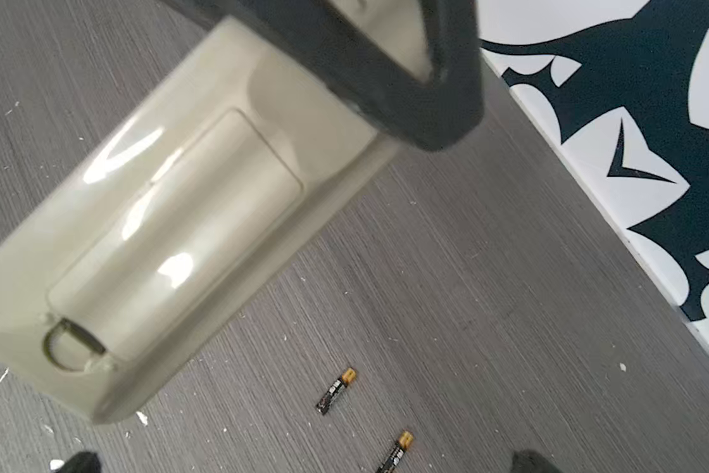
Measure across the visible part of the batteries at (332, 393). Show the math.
True size ≈ 4.4 cm
Edge pixels: (318, 410), (354, 369)
Apparent size = √((354 - 318)² + (410 - 369)²) = 55 px
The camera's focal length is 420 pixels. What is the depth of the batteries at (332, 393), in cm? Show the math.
Depth = focal length · true size / apparent size = 420 · 4.4 / 55 = 33.6 cm
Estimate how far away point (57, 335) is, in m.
0.095
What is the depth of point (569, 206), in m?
0.500
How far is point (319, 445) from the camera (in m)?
0.349
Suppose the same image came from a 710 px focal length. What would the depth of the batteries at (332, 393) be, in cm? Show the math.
Depth = focal length · true size / apparent size = 710 · 4.4 / 55 = 56.8 cm
